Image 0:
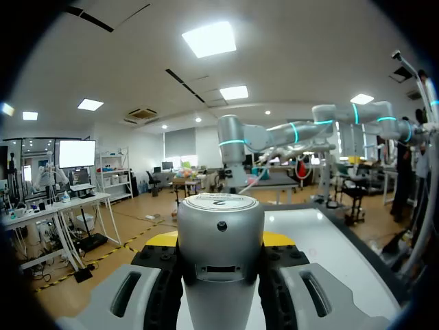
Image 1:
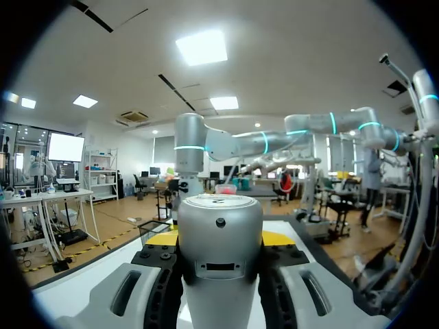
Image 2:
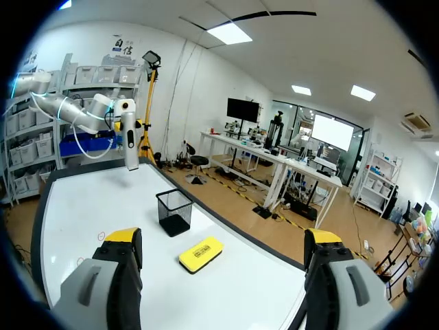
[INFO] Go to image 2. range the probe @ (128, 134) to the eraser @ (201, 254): 386 millimetres
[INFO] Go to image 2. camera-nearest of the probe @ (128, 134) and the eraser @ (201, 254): The eraser
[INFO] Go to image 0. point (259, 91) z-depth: 3011 millimetres
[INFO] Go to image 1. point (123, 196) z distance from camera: 4170 millimetres
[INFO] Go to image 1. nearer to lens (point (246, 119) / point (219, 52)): Point (219, 52)
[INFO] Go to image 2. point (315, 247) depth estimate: 62 millimetres
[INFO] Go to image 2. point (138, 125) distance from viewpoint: 376 millimetres
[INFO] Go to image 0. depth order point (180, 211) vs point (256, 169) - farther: Point (256, 169)
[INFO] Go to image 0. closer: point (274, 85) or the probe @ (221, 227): The probe @ (221, 227)
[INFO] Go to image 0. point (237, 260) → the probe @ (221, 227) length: 22 millimetres
